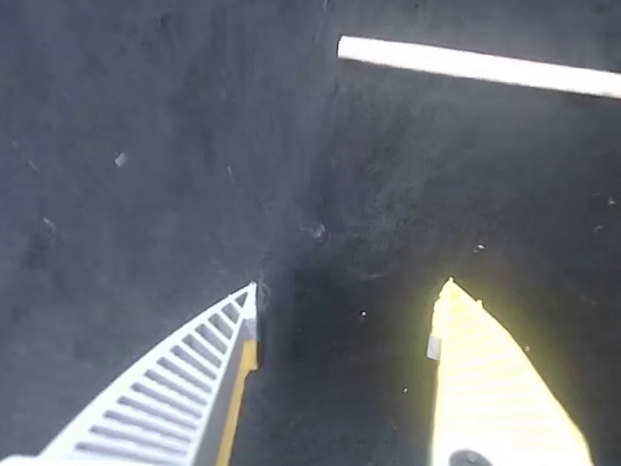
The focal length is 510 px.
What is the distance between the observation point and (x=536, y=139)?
0.11 m

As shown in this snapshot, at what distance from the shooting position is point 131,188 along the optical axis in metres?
0.12

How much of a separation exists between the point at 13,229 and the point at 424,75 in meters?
0.10

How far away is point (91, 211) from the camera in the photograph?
0.391 ft

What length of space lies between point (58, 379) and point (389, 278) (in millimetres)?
79

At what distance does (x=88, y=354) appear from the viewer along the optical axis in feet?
0.39

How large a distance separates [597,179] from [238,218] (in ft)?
0.26

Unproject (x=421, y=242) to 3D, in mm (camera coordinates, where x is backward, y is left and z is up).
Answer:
(-113, -24, -2)

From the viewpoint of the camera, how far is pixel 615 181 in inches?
4.30

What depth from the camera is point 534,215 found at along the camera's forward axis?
0.11 m

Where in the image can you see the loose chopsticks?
(512,71)

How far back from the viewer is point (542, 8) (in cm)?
11.0

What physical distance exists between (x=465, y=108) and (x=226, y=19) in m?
0.06

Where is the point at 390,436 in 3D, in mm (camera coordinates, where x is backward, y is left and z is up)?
(-115, -18, -46)

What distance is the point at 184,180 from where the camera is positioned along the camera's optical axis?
0.385 feet
